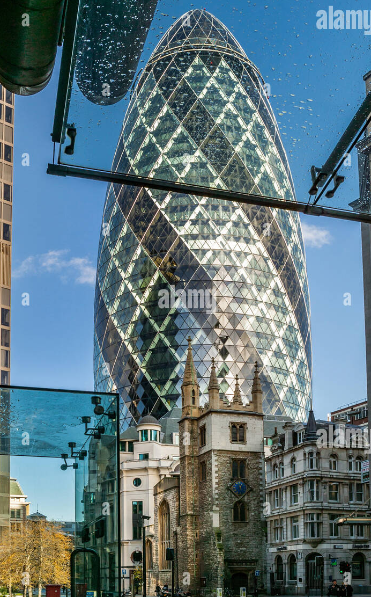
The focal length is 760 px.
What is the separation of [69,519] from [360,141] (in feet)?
20.3

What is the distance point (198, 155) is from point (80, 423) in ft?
17.9

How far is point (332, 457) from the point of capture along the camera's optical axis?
177 feet

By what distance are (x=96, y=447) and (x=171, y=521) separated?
6340 cm

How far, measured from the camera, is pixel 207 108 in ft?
21.6

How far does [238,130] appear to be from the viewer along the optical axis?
428 inches

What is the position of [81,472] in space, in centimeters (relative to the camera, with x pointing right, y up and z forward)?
(-132, -220, 960)

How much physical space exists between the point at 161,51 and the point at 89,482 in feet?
19.2

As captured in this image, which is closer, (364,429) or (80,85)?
(80,85)

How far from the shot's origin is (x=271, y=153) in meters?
11.6

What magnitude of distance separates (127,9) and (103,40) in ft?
0.80

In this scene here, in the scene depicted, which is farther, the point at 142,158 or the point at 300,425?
the point at 300,425

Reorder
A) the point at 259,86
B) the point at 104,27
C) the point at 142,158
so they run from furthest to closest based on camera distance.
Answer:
1. the point at 142,158
2. the point at 259,86
3. the point at 104,27

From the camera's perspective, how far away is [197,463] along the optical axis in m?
66.0

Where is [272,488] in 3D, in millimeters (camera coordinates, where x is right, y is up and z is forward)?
(6940, -15230, 60713)

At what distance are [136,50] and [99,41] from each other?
0.22 m

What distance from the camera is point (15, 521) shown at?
9.82 m

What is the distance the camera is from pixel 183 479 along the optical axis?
6637cm

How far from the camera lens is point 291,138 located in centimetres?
517

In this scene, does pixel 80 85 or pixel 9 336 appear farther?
pixel 9 336

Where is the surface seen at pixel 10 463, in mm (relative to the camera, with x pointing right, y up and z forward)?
(-2158, -2032, 9355)

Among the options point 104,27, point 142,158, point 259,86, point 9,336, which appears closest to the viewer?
point 104,27

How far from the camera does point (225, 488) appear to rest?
62.5 m
